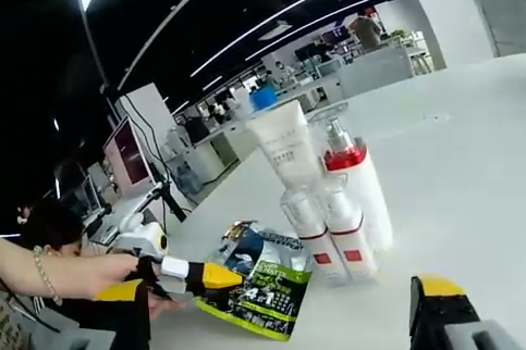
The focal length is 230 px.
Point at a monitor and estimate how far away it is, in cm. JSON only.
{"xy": [129, 164], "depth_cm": 65.9}
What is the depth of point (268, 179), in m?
0.608
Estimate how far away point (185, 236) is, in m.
0.549
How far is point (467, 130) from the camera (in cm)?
31.9
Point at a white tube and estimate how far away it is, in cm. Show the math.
Position in the image: (281, 128)
Endpoints: (268, 157), (311, 138)
Size in the image = √((311 − 268)² + (157 − 138)²) = 47 px
Real size ≈ 4.7 cm
Depth = focal length × real size ÷ size in the image = 230 × 4.7 ÷ 47 = 23.0 cm
